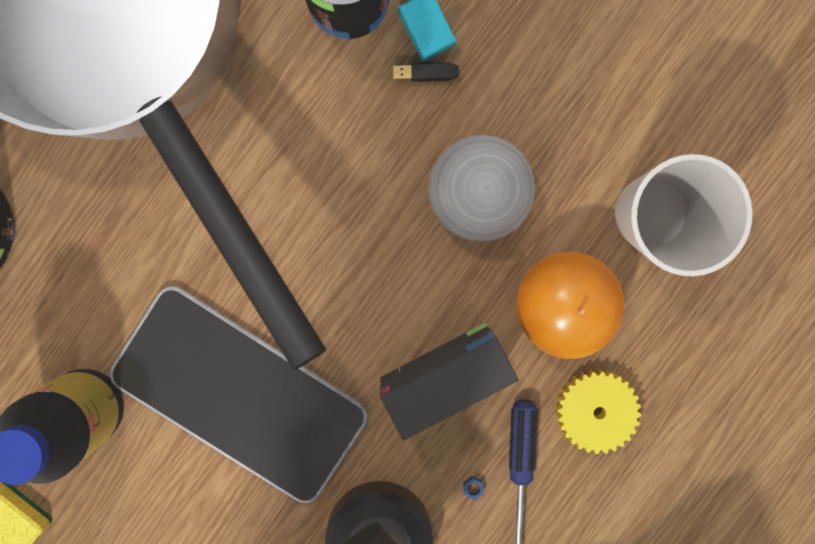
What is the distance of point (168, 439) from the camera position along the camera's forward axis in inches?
27.99

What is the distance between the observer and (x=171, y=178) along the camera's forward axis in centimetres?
69.9

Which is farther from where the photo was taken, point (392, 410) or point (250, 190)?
point (250, 190)

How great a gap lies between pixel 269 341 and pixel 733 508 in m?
0.333

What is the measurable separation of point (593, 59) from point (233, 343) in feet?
0.989

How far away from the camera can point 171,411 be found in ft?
2.301

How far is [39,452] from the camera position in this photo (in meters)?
0.572

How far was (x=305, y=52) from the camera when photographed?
0.695 meters

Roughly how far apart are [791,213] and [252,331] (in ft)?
1.206

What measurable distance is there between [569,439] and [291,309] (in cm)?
23.1

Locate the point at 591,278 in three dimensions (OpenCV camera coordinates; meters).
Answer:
(0.113, 0.004, 0.652)

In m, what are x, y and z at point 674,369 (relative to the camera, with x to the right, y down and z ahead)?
(0.179, 0.065, 0.715)

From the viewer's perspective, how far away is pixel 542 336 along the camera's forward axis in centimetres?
65.9

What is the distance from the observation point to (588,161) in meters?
0.704

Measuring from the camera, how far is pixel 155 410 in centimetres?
70.1

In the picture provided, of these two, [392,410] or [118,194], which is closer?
[392,410]
